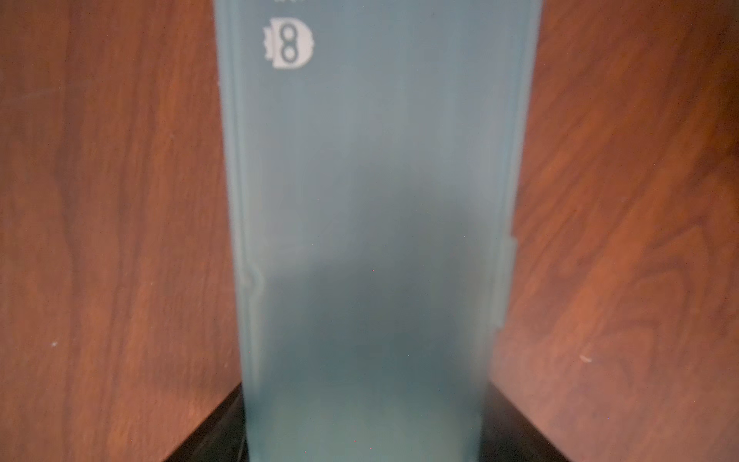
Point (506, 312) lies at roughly 9 cm from the camera.
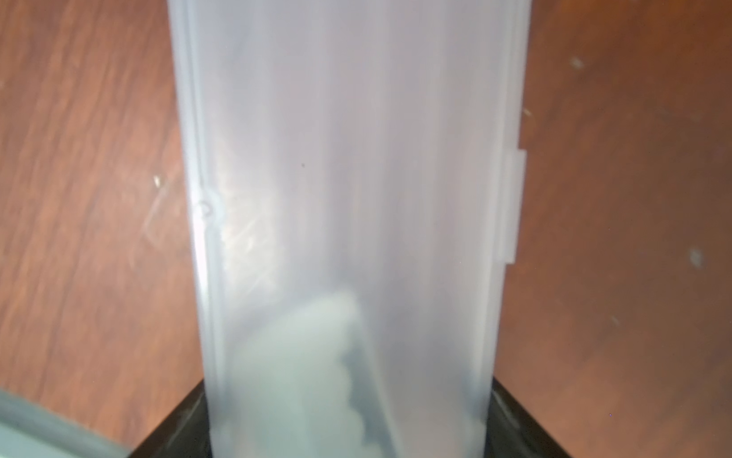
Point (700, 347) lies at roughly 12 cm from the camera.
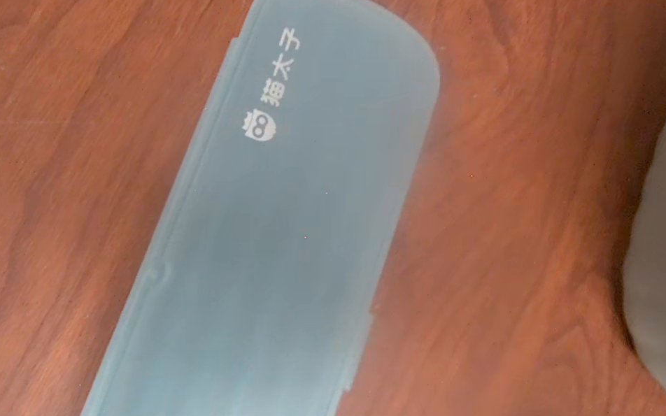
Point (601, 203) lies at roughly 21 cm from the camera.
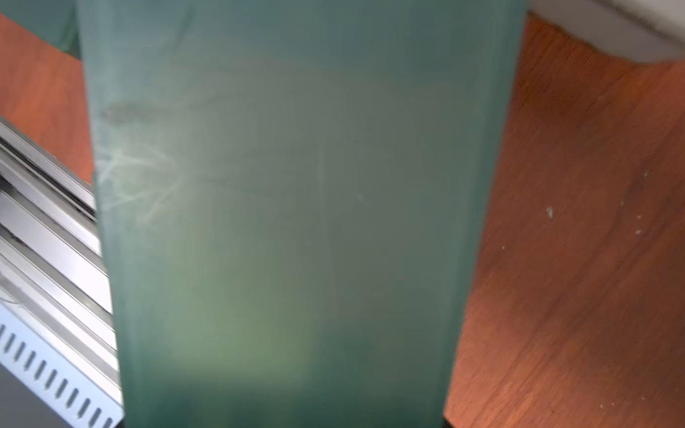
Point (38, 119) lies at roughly 21 cm from the camera.
